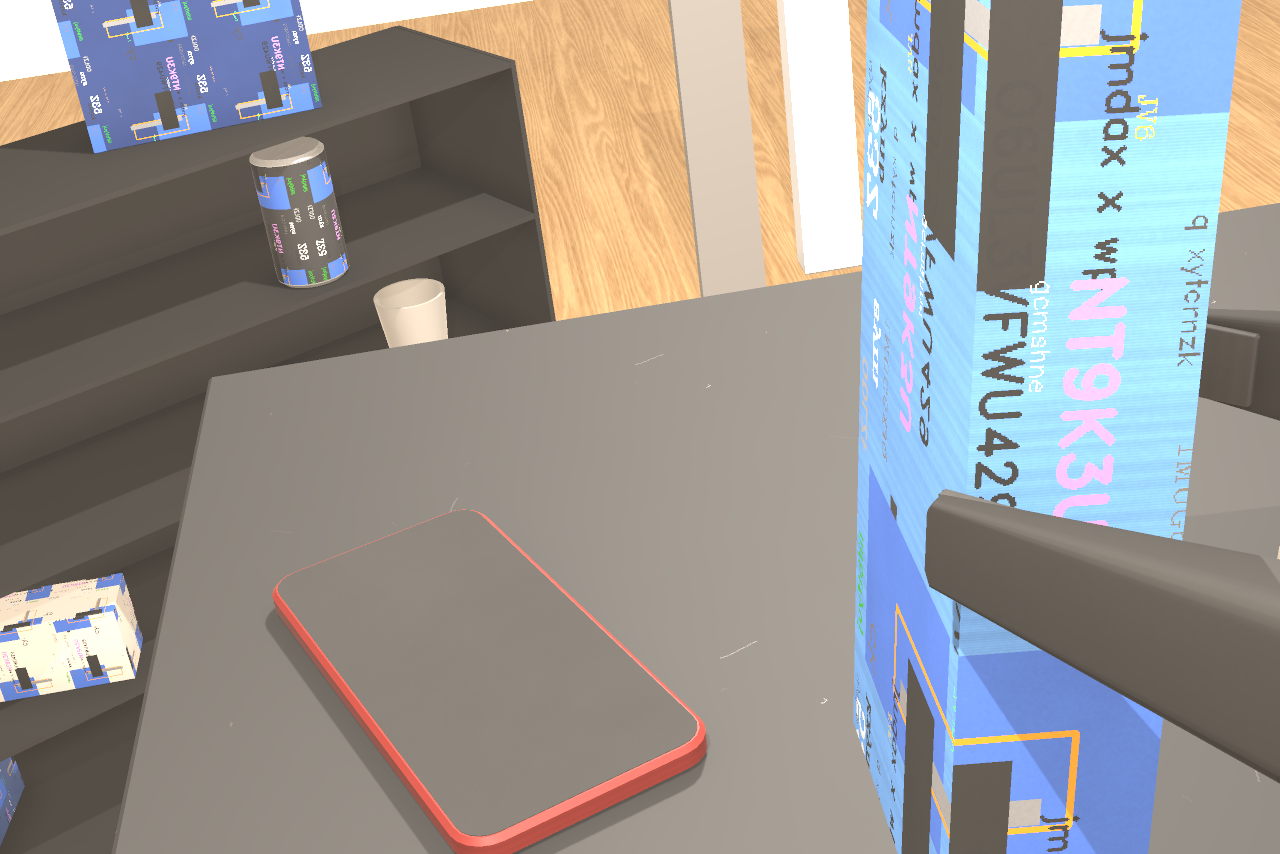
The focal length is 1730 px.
In this image, the depth of the phone at pixel <486, 683> is roughly 490 millimeters.
As the crow flies, the phone at pixel <486, 683> to point <958, 447> is 252 millimeters.
Between point <494, 652> and point <576, 143>, the one lying at greater depth is point <576, 143>.
The estimated distance from point <637, 647> to point <1234, 185> is 2759 millimeters.
